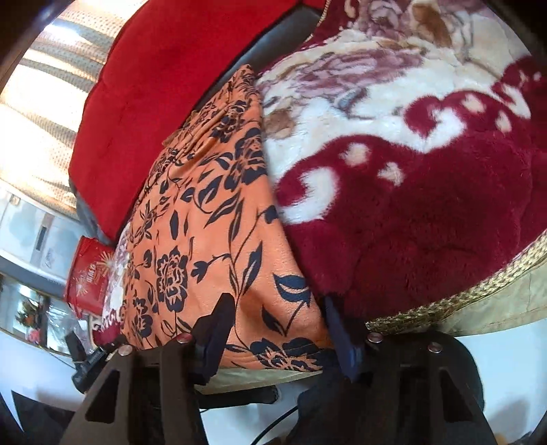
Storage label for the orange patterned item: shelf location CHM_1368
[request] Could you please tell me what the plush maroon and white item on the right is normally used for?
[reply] Keeping warm in bed
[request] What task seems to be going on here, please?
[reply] Folding or arranging cloth
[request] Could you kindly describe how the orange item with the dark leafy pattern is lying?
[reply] It is laid out in a long strip.
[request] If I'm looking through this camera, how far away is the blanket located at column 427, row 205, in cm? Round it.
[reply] 9cm.
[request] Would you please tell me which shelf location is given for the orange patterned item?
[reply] CHM_1368
